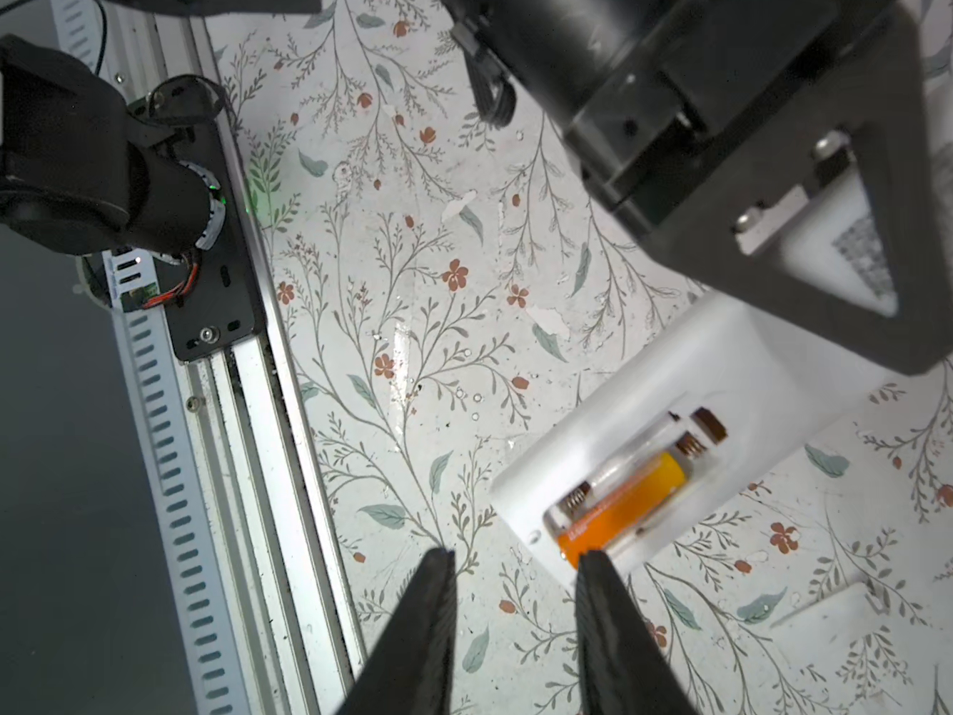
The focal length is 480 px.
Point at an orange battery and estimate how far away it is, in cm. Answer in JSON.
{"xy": [661, 478], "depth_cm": 14.0}
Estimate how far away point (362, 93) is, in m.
0.36
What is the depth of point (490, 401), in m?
0.32
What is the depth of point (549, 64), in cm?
11.3
